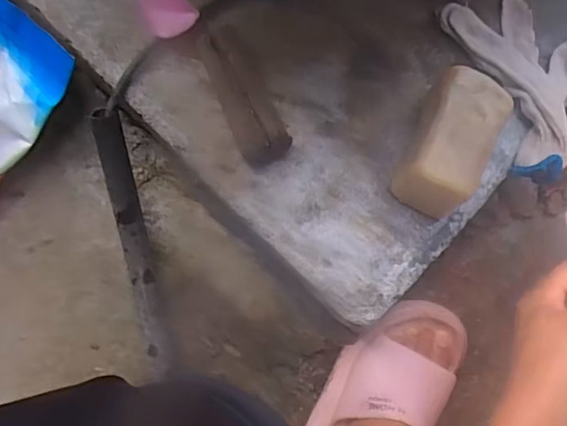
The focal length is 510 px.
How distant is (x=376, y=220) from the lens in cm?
44.6

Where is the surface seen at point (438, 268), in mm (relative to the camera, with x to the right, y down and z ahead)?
(162, 58, 522)

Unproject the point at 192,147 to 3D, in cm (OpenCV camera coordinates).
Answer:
(-8.2, -5.9, 47.0)

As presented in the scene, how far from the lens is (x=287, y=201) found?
1.485 feet

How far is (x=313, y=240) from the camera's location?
44.6 cm

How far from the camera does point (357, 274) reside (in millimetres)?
440

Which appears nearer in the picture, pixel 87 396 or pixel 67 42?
pixel 87 396

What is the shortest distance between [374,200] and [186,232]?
0.693 feet

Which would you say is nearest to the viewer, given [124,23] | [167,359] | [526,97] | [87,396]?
[87,396]

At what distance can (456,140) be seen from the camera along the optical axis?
0.376 m

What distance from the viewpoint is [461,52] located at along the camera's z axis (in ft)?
1.553

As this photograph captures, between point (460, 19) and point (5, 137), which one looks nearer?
point (460, 19)

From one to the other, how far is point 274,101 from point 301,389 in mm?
302

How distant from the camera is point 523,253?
1.726 ft

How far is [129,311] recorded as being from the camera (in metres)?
0.570

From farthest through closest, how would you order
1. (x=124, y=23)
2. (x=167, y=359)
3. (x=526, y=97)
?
(x=167, y=359) > (x=124, y=23) > (x=526, y=97)

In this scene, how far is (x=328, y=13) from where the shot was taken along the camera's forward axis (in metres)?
0.486

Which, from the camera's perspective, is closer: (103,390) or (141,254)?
(103,390)

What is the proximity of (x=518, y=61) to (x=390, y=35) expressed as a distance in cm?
12.0

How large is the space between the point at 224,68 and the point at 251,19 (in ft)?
0.205

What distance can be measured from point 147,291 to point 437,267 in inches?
11.74

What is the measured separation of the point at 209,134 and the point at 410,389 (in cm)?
29.4

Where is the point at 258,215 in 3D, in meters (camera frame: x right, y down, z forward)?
(-0.022, 0.002, 0.453)
